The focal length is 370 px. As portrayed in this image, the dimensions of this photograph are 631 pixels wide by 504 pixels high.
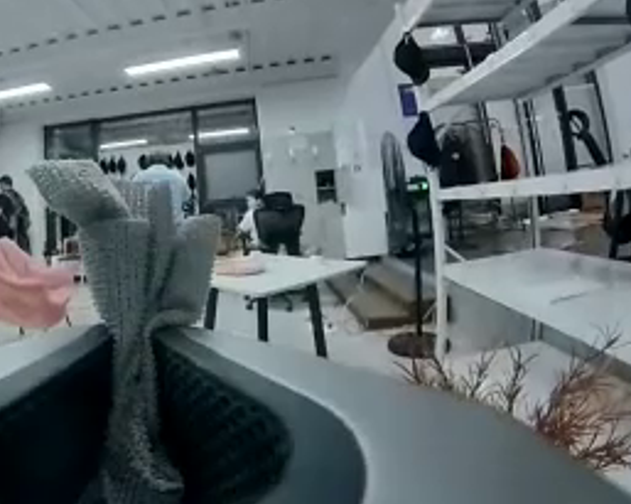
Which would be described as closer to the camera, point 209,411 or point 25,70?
point 209,411

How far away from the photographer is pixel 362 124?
474.7 cm

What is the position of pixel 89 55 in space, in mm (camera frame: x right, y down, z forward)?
(-2122, -1916, 2831)

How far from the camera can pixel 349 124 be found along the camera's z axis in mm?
4701

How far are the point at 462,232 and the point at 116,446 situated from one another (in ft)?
15.59

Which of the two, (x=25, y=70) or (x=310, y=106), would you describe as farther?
(x=310, y=106)

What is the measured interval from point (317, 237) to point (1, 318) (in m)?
3.49

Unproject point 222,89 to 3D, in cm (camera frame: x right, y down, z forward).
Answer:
(-102.9, -194.7, 418.5)

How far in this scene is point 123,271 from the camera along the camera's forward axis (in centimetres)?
9.6

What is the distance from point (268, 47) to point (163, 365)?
4496 mm

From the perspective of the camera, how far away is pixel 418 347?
2.60 m

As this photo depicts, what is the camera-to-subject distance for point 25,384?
6.1cm

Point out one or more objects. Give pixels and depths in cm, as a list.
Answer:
- cloth (138, 313): 9.9 cm

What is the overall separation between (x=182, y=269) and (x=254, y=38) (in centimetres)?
415.8

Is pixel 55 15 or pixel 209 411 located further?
pixel 55 15

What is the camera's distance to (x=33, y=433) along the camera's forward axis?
0.06 m

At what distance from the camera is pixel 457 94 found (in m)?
1.61

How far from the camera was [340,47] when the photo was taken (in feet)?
14.28
